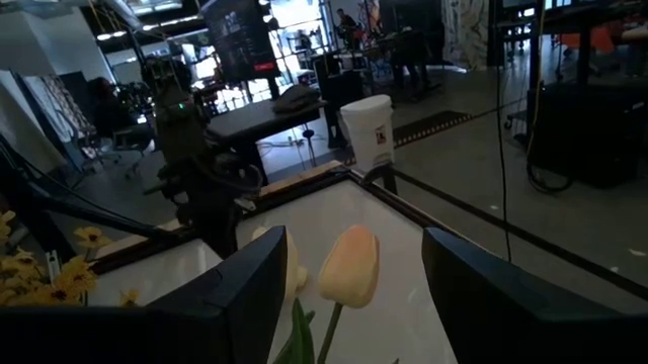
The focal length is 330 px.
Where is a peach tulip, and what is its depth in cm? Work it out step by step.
Position in the image: (351, 264)
Endpoints: (340, 304), (365, 228)
Apparent size = sqrt((365 - 340)^2 + (304 - 228)^2) = 80 px
Real size ≈ 4.5 cm
Distance from the camera = focal length * real size / apparent size = 330 * 4.5 / 80 = 18.6 cm
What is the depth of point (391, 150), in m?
3.13
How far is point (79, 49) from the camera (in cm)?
446.9
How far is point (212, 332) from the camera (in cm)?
5.2
